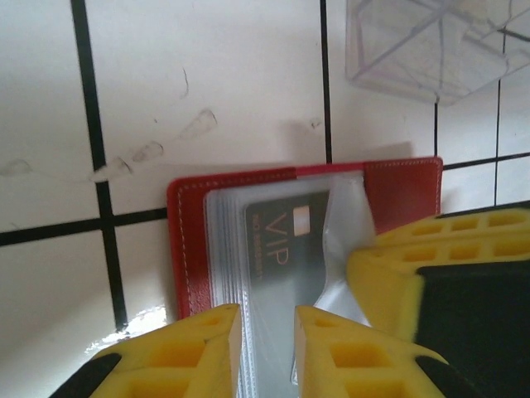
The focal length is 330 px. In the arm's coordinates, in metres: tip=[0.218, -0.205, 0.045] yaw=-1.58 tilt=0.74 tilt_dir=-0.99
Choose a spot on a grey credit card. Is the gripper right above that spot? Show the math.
Grey credit card: at (284, 227)
Where the gripper would land: (215, 290)
Gap right in the picture ≈ 0.028 m
Gap up in the picture ≈ 0.021 m
Picture right, in the arm's axes = (cos(yaw), sin(yaw)) = (cos(-1.58), sin(-1.58)) = (-0.009, -1.000)
Picture up, in the arm's axes = (-sin(yaw), cos(yaw)) = (1.000, -0.009)
Move = gap right * picture right + gap up * picture up = 0.028 * (-0.009, -1.000) + 0.021 * (1.000, -0.009) = (0.021, -0.028) m
Goal = tip + move = (0.218, -0.205) + (0.021, -0.028) = (0.239, -0.233) m
Distance to move = sqrt(0.021^2 + (-0.028)^2) = 0.035 m
Lined up (within 0.02 m)? 0.035 >= 0.02, so no
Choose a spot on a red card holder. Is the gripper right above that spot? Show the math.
Red card holder: at (402, 188)
Where the gripper would land: (215, 290)
Gap right in the picture ≈ 0.115 m
Gap up in the picture ≈ 0.034 m
Picture right, in the arm's axes = (cos(yaw), sin(yaw)) = (cos(-1.58), sin(-1.58)) = (-0.009, -1.000)
Picture up, in the arm's axes = (-sin(yaw), cos(yaw)) = (1.000, -0.009)
Move = gap right * picture right + gap up * picture up = 0.115 * (-0.009, -1.000) + 0.034 * (1.000, -0.009) = (0.033, -0.115) m
Goal = tip + move = (0.218, -0.205) + (0.033, -0.115) = (0.251, -0.320) m
Distance to move = sqrt(0.033^2 + (-0.115)^2) = 0.120 m
Lined up (within 0.02 m)? 0.120 >= 0.02, so no
